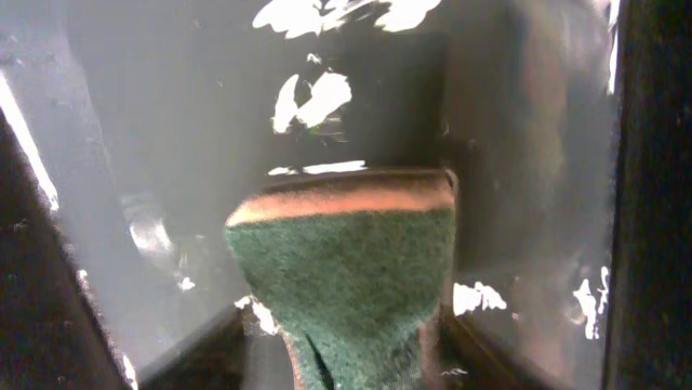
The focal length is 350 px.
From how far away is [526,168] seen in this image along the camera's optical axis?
0.310 ft

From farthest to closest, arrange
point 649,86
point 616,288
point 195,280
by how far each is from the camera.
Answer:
1. point 195,280
2. point 616,288
3. point 649,86

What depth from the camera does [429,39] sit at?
0.087 metres

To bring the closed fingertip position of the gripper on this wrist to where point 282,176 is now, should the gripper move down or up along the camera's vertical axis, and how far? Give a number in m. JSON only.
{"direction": "up", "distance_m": 0.040}

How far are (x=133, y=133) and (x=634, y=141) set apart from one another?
0.443ft

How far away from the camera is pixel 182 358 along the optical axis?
65 mm

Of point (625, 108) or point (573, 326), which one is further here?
point (573, 326)

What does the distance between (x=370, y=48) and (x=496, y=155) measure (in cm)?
4.4

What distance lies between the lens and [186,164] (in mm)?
105

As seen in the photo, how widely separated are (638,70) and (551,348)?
0.277ft

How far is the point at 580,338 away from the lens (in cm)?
10.9

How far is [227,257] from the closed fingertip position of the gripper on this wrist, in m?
0.045

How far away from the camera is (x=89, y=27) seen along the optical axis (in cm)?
9.5

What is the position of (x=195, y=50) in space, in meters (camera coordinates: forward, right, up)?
(0.095, -0.040, 0.039)

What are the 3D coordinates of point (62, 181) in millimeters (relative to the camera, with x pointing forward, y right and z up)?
(111, -90, 4)

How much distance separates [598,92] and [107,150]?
0.138 m

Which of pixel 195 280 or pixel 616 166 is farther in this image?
pixel 195 280

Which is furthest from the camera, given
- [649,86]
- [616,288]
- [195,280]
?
[195,280]

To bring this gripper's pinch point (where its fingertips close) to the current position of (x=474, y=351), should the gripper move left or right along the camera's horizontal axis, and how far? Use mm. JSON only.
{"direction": "right", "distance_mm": 27}

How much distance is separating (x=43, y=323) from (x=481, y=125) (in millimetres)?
149

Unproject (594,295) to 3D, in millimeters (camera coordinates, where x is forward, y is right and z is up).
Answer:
(104, 75, -30)

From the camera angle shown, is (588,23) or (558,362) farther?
(558,362)

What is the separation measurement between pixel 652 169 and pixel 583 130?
0.017 metres

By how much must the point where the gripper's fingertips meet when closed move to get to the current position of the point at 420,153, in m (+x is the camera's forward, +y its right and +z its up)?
(0.001, 0.021, 0.046)

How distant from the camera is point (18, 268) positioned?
0.356ft

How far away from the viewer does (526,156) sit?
0.093 meters

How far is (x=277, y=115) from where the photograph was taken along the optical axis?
98 millimetres
